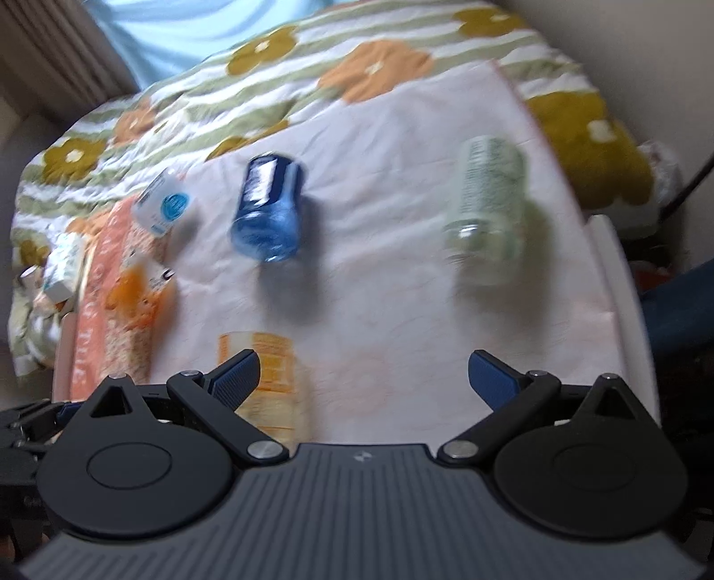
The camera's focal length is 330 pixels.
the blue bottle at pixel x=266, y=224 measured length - 0.10 m.
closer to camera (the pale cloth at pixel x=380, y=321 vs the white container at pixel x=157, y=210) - The pale cloth.
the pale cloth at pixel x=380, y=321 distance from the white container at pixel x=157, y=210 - 0.29 m.
